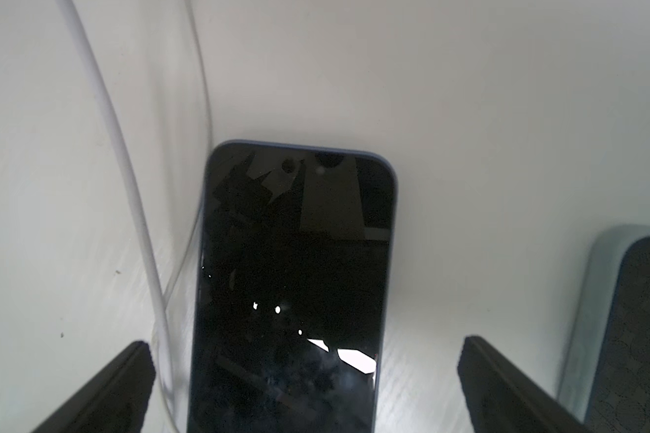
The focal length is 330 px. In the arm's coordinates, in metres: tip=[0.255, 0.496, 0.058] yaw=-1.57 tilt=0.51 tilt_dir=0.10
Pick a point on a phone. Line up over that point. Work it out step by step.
Phone: at (291, 290)
Spot straight below the gripper: (309, 319)
Gap right in the image ≈ -0.007 m
Gap up in the image ≈ 0.010 m
Image right, in the arm's axes = (cos(yaw), sin(yaw)) = (cos(-1.57), sin(-1.57)) = (0.001, -1.000)
Image up, in the arm's axes = (-sin(yaw), cos(yaw)) = (1.000, 0.001)
Move = gap right × image right + gap up × image up = -0.007 × (0.001, -1.000) + 0.010 × (1.000, 0.001) = (0.010, 0.007) m
Goal = tip + move = (0.255, 0.496) + (0.010, 0.007) = (0.265, 0.503) m
Distance to move = √(0.010² + 0.007²) = 0.012 m
Lined up before moving (within 0.02 m)? 0.012 < 0.02, so yes
